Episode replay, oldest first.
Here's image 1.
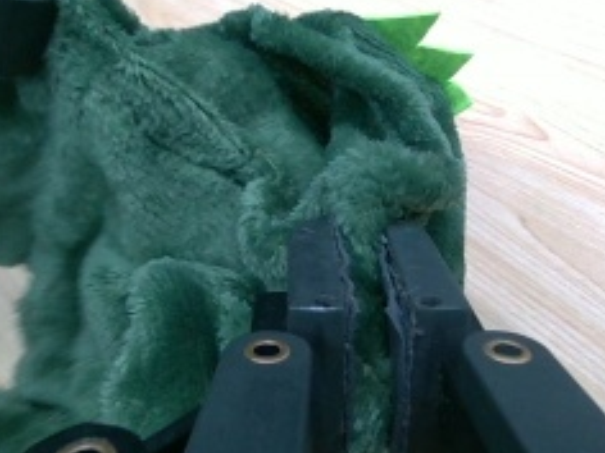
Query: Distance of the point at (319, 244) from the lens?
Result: 9.0 centimeters
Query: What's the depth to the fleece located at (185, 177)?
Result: 11.2 centimeters
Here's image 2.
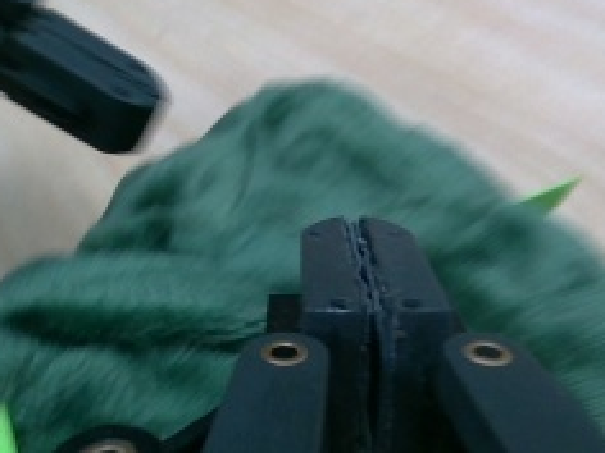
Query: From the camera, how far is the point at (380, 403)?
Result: 8.0 centimeters
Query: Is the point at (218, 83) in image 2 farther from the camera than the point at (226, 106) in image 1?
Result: Yes
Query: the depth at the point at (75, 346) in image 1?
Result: 14.0 centimeters
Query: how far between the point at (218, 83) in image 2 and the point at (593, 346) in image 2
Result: 23.7 centimeters
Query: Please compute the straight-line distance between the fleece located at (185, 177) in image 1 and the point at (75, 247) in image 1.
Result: 4.4 centimeters
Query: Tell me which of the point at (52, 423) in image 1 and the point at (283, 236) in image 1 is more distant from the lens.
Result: The point at (52, 423) in image 1
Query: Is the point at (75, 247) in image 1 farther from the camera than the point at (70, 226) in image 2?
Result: No
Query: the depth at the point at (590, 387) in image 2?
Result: 12.0 centimeters
